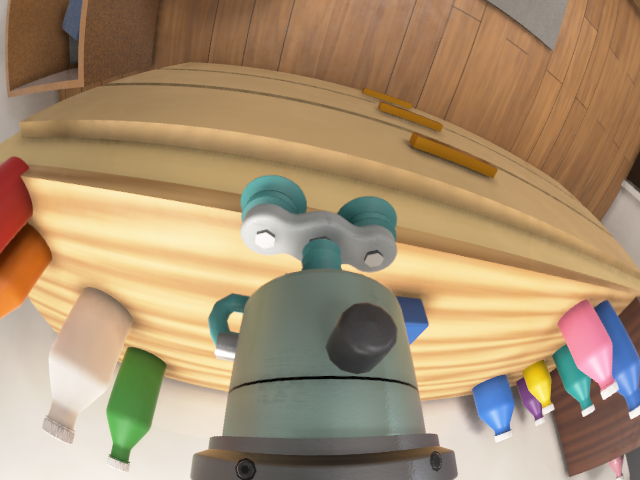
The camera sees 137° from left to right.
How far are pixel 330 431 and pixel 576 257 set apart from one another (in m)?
0.584

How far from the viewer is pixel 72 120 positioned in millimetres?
218

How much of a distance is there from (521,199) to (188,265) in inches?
20.16

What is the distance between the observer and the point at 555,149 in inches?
38.90

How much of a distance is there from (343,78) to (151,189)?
920mm

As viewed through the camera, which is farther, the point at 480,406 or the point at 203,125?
the point at 480,406

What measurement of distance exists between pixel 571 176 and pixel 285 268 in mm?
1810

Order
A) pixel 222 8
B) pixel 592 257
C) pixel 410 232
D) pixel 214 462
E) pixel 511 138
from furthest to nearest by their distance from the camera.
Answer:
1. pixel 511 138
2. pixel 222 8
3. pixel 592 257
4. pixel 410 232
5. pixel 214 462

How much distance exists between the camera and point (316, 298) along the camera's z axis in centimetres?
6.2

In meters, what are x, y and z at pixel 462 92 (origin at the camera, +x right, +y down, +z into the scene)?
(0.587, -0.608, 0.880)

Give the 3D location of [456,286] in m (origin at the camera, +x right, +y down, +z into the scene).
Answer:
(0.142, 0.048, 0.251)

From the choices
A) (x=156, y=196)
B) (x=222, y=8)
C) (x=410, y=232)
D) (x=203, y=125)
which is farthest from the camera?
(x=222, y=8)

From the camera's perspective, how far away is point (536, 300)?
28.4cm

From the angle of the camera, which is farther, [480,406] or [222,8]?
[222,8]

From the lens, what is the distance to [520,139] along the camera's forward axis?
98.4 cm

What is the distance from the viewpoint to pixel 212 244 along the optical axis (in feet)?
0.695

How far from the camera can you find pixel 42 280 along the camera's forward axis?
0.260 meters

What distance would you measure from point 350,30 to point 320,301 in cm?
103.9

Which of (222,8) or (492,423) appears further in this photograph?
(222,8)

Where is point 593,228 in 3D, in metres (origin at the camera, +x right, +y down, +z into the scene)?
(0.872, -0.037, 0.535)

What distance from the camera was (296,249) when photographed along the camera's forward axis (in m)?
0.115

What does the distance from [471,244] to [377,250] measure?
184 mm

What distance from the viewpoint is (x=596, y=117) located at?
81.5 centimetres
